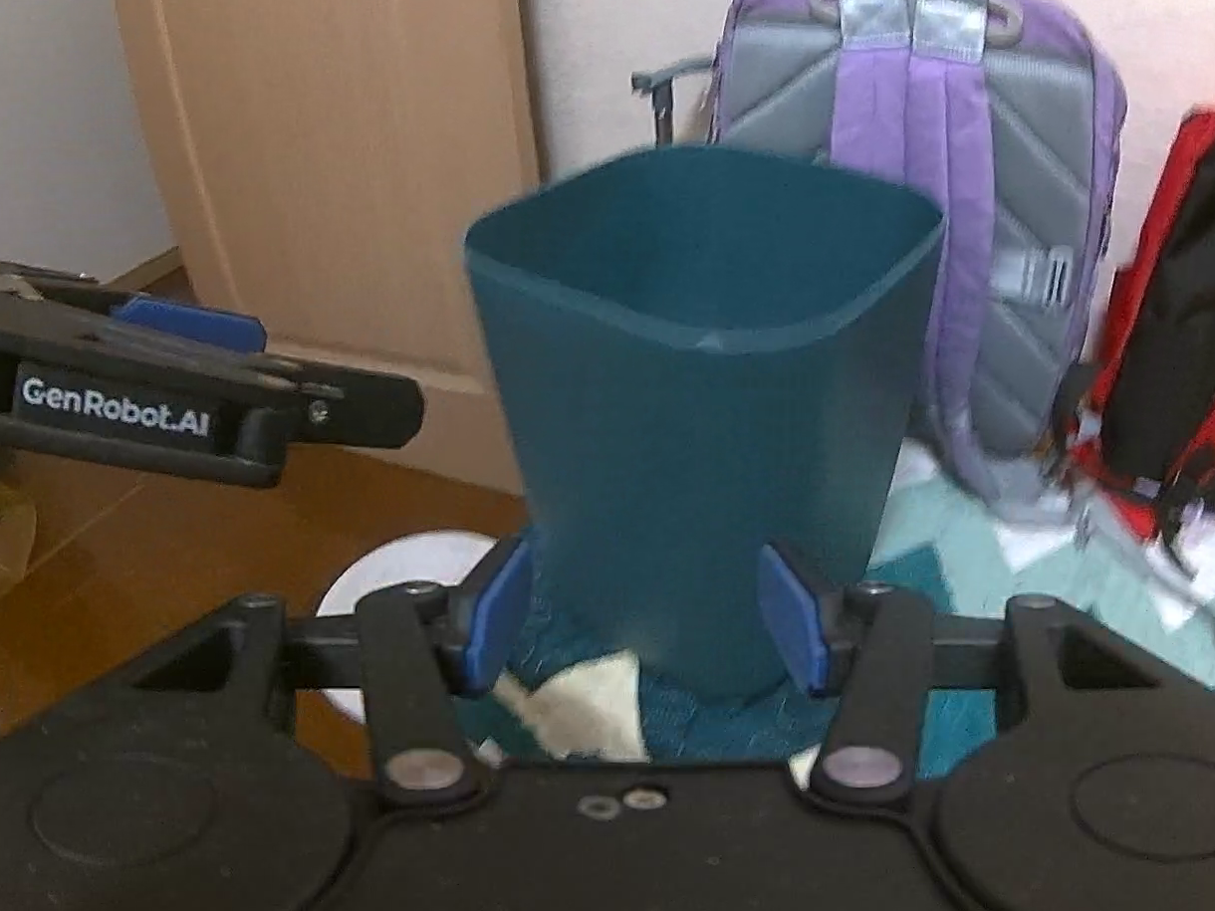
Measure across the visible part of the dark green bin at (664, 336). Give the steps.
True span ≈ 34.6 cm
Edges: (635, 652), (719, 147)
Span in the image = sqrt((719 - 635)^2 + (652 - 147)^2) = 512 px
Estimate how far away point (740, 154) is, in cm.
48.7
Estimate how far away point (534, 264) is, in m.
0.45
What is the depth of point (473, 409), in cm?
110.5
